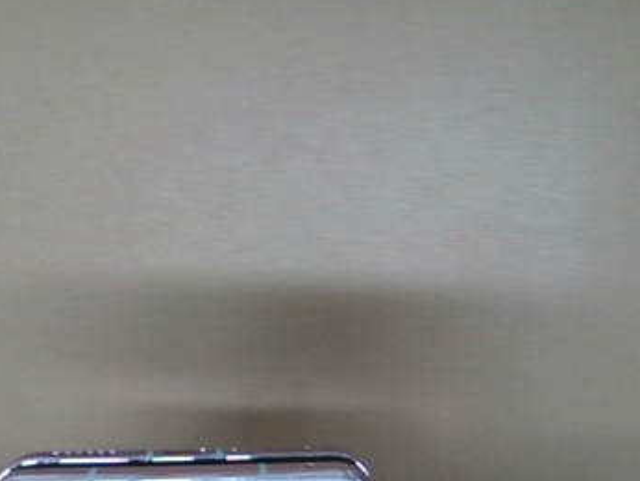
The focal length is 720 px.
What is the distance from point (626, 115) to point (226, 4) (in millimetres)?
132

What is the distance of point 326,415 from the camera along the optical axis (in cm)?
23.8

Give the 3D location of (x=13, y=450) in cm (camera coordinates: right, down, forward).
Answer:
(-10.7, 7.4, 23.8)

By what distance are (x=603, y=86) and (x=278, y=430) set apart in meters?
0.15

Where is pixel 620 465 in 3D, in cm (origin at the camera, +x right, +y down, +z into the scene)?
(9.5, 7.2, 23.7)

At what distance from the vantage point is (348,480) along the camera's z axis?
0.446 ft

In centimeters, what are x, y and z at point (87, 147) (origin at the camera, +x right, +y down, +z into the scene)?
(-7.9, -3.2, 23.8)

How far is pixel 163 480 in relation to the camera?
0.13m

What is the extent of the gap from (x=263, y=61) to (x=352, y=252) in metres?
0.07

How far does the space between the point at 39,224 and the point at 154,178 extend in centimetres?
4.4

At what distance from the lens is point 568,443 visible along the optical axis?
237mm

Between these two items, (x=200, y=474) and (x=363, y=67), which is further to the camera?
(x=363, y=67)

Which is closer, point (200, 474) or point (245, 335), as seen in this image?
point (200, 474)

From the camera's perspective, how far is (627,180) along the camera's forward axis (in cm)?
23.7

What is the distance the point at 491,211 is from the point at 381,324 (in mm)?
50

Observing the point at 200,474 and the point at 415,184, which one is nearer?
the point at 200,474

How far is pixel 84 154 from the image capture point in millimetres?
238

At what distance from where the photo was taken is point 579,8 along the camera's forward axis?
0.24 m

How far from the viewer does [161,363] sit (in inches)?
9.38

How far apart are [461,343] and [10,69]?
17.8 cm

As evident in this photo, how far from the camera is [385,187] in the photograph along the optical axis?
0.24m
